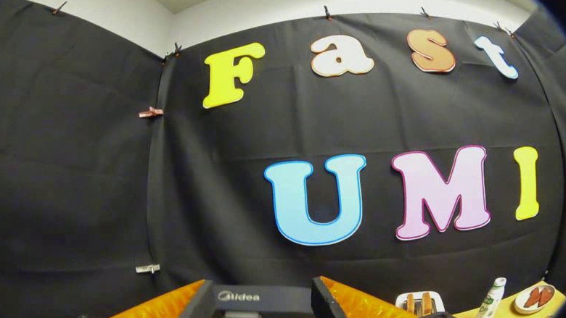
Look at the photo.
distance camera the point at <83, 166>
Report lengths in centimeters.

Depth: 57 cm.

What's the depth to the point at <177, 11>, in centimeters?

About 127 cm from the camera.

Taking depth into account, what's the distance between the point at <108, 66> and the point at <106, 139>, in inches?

The distance is about 15 in.

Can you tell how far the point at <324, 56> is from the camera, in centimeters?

Maybe 82 cm.

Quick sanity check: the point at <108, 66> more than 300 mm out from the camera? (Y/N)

Y

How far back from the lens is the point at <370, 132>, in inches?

Somewhere near 28 in.

